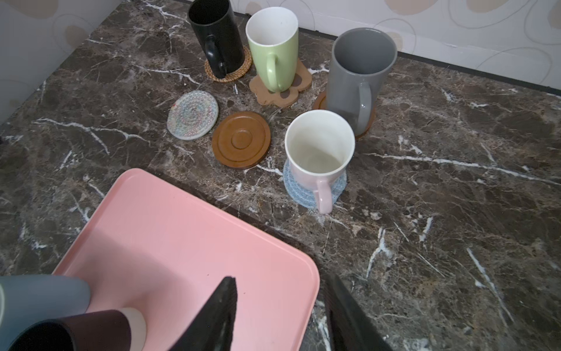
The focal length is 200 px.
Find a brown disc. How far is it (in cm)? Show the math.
Pixel: (242, 133)
Edges: (212, 140), (270, 140)
Span in the image = 270 - 212 = 58 px
Actual span ~ 10.8 cm
Depth = focal length * actual span / span in the image = 200 * 10.8 / 58 = 37.2 cm
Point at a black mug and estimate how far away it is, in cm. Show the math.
Pixel: (211, 13)
Edges: (199, 42), (237, 28)
Span in the image = sqrt((237 - 199)**2 + (42 - 28)**2) = 40 px
Actual span ~ 7.5 cm
Depth = focal length * actual span / span in the image = 200 * 7.5 / 40 = 37.5 cm
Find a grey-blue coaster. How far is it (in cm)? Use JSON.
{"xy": [301, 194], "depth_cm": 31.6}
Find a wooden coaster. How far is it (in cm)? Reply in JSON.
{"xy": [283, 99], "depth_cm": 38.2}
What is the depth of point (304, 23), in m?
0.474
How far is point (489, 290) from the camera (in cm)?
25.4
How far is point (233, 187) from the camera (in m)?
0.338
